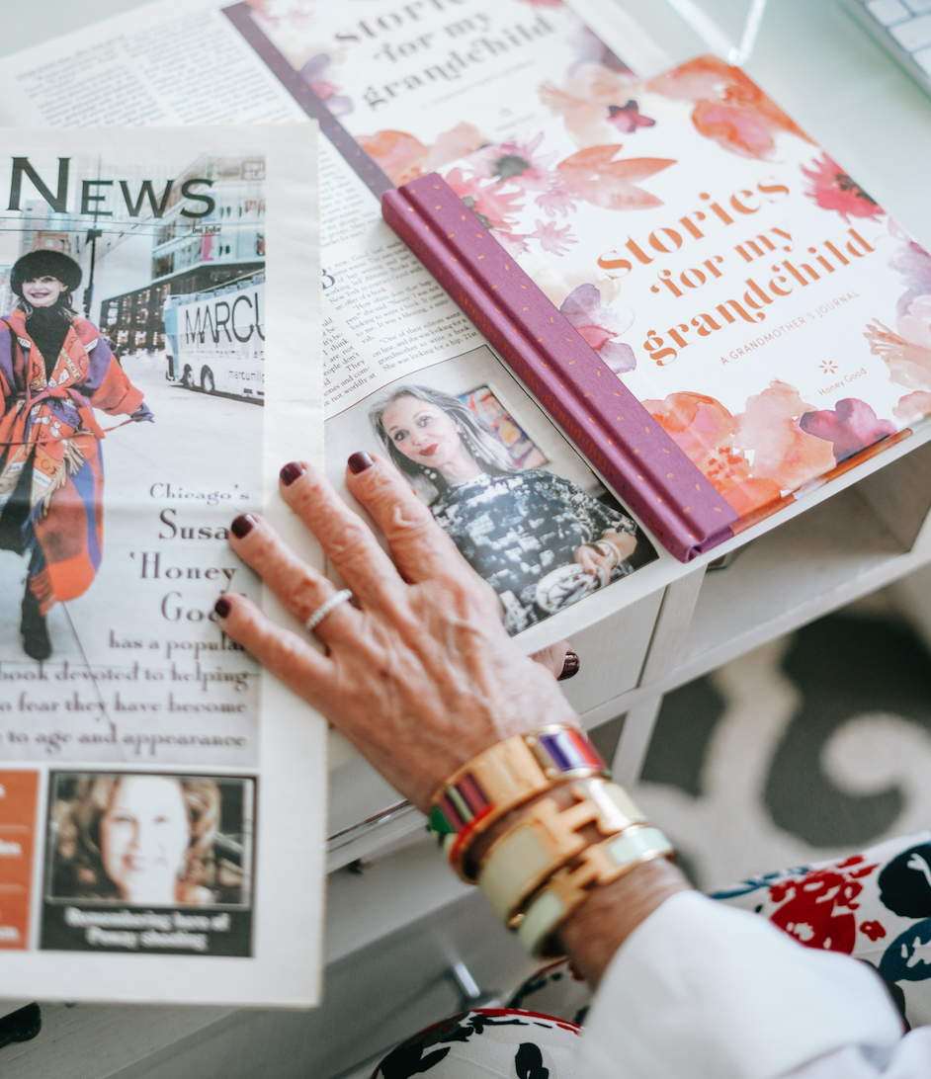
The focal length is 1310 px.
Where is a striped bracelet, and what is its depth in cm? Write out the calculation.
Pixel: (507, 785)
Opposite edges: (434, 834), (585, 735)
Size in the image = sqrt((585 - 434)^2 + (834 - 735)^2) = 181 px
Actual size: about 6.8 cm
Depth = focal length * actual size / size in the image = 1310 * 6.8 / 181 = 49.2 cm
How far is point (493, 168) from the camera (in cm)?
62.9
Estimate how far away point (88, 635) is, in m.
0.507
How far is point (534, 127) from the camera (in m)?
0.650
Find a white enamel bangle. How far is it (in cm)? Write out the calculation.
Pixel: (550, 842)
Opposite edges: (482, 891), (623, 789)
Size in the image = sqrt((623 - 482)^2 + (891 - 789)^2) = 174 px
Actual size: about 6.4 cm
Depth = focal length * actual size / size in the image = 1310 * 6.4 / 174 = 48.2 cm
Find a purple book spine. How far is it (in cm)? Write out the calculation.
Pixel: (560, 371)
Opposite edges: (401, 189), (716, 545)
Size in the image = sqrt((716 - 401)^2 + (545 - 189)^2) = 475 px
Actual size: about 20.6 cm
Depth = focal length * actual size / size in the image = 1310 * 20.6 / 475 = 56.8 cm
